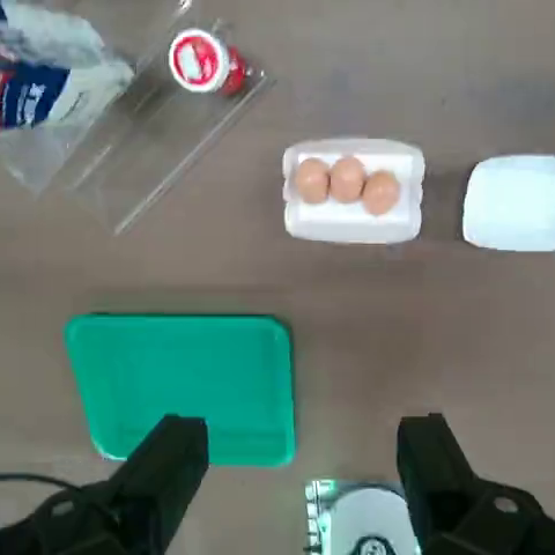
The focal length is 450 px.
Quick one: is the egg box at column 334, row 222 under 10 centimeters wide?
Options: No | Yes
No
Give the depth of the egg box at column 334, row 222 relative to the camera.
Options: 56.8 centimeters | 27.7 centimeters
56.8 centimeters
